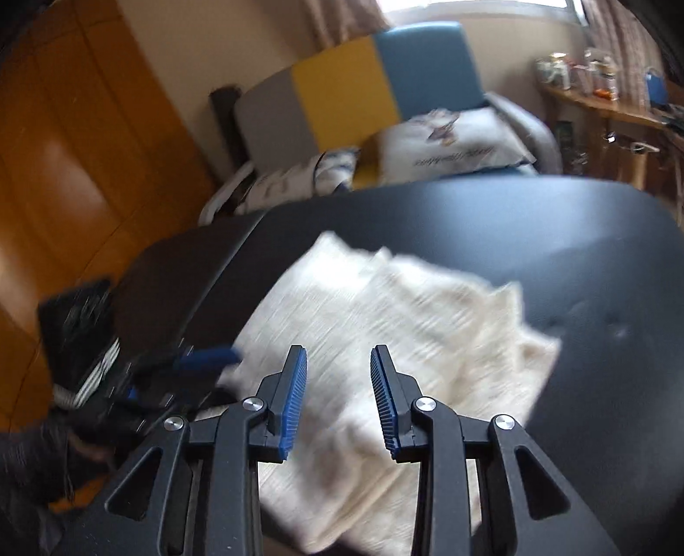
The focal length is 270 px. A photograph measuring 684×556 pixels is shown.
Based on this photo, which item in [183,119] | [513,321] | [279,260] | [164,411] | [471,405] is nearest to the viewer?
[164,411]

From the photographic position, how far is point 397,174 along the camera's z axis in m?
0.816

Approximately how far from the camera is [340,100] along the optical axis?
3.035 ft

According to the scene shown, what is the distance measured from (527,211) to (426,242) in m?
0.166

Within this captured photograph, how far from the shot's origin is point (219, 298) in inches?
17.70

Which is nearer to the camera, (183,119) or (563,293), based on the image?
(563,293)

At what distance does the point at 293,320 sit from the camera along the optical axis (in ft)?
0.783

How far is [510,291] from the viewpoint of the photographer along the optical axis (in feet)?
0.685

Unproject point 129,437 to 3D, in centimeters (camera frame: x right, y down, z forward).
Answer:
(-13.4, 10.1, 10.7)

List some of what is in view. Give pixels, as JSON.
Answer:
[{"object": "table", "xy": [581, 271]}, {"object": "folded cream knit sweater", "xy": [384, 325]}]

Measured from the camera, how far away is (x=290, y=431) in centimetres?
7.6

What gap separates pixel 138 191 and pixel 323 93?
1103 mm

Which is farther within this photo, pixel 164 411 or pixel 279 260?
pixel 279 260

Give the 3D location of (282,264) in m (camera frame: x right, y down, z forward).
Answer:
(-0.099, -0.023, 0.441)

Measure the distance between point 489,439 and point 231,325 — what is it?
0.387m

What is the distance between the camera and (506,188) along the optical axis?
36.2 centimetres

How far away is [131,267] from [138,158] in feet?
2.218

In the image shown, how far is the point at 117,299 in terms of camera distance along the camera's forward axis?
30.19 inches
